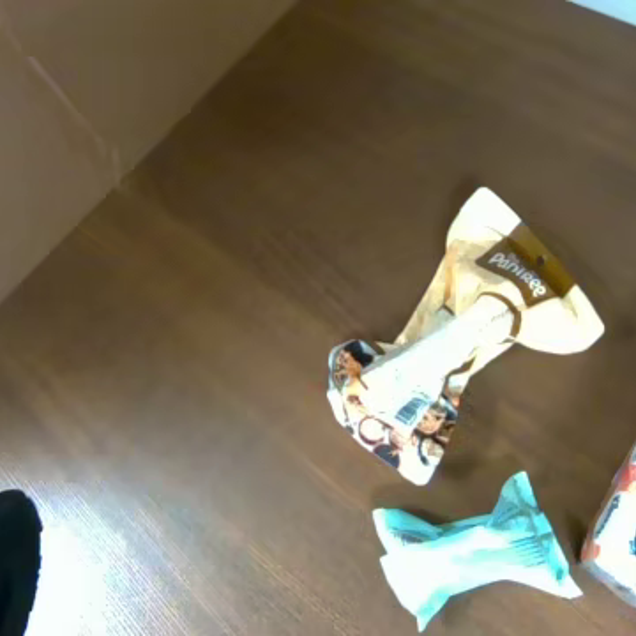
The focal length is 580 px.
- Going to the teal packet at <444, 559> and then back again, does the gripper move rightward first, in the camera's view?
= yes
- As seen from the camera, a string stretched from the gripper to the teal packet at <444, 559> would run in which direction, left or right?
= right
